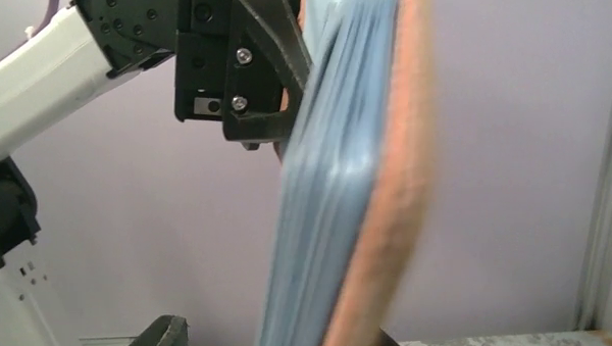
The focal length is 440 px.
Operator: Distance between the spot at (538, 338) and the spot at (246, 67) please
Answer in cm. Roughly is fine.
Robot: 78
Operator: Say the depth of the spot at (246, 67). Answer in cm. Roughly is fine.
Robot: 19
Operator: Looking at this photo, what's the depth of the spot at (171, 25)? Answer in cm. Roughly is fine.
Robot: 27
Operator: Depth to the spot at (240, 9), please. Answer in cm. Roughly is fine.
Robot: 18
Operator: please estimate depth for the spot at (538, 338)
Answer in cm. Roughly is fine.
Robot: 77
